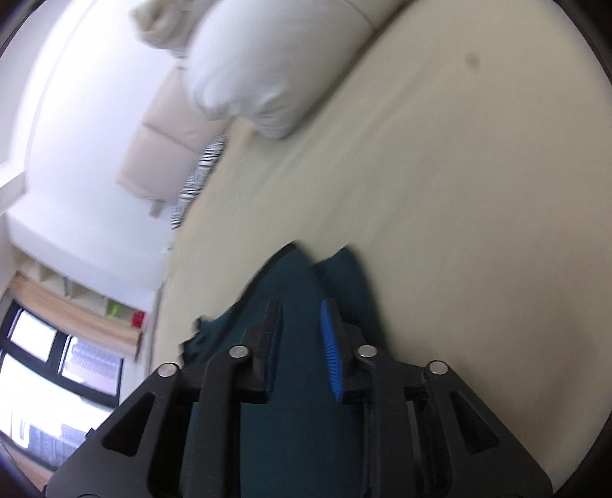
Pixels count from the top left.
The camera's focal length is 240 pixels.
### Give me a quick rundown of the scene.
A black two-fingered gripper is over a piece of dark teal cloth on a beige bed-like surface. There are pale pillows at the top and a window on the left letting in daylight. The view is tilted, and the far side of the room is blurry.

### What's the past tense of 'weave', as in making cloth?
Wove

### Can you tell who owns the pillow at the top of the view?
No, the photo doesn't show whose pillow it is.

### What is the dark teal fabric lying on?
It's lying on a wide beige surface that looks like a bed.

### Which one is more in the foreground, the surface at (119, 341) or the garment at (298, 382)?
the garment at (298, 382)

